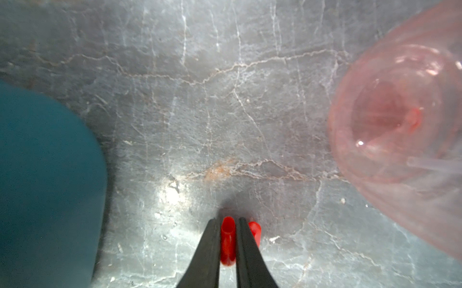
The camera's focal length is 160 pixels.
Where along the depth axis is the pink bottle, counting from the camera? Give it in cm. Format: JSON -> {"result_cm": 8.5}
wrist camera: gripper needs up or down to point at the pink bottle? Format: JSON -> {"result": "up"}
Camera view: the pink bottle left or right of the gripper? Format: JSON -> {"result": "right"}
